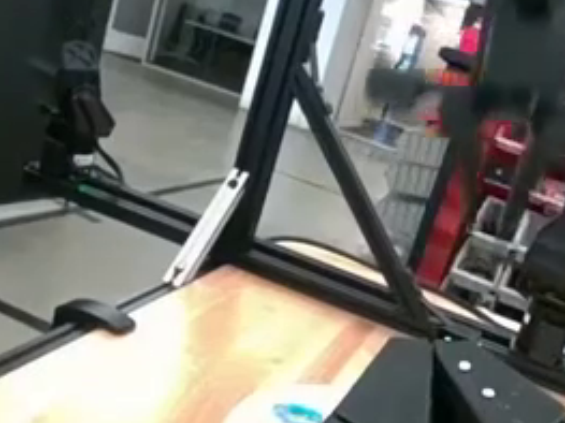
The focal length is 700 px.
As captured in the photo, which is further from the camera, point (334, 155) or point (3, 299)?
point (3, 299)

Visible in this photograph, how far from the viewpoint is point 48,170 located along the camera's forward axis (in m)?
0.87

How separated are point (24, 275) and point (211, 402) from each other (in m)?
2.09

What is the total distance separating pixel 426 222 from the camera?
2.34m

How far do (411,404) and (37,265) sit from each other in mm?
2605

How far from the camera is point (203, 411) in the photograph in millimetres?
486

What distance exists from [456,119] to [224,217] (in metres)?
0.36

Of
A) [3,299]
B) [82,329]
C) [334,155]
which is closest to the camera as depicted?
[82,329]

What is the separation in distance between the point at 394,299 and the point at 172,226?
0.27 m

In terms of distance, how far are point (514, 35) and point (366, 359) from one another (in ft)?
1.12

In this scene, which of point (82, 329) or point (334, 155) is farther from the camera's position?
point (334, 155)

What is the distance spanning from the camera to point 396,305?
73.9 centimetres

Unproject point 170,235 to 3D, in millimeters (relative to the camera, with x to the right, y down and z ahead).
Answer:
(-124, 28, 810)

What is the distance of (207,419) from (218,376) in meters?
0.06

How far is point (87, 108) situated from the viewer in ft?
2.76

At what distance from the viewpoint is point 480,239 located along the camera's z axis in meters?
2.11

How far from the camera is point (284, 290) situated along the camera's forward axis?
744mm

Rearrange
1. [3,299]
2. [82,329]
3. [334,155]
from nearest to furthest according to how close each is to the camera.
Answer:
[82,329]
[334,155]
[3,299]

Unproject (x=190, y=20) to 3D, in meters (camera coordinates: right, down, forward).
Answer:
(-0.585, -1.253, 4.682)

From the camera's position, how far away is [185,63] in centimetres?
475.7

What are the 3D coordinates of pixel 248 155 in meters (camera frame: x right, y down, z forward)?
(-0.033, -0.058, 0.744)

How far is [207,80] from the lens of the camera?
15.519ft
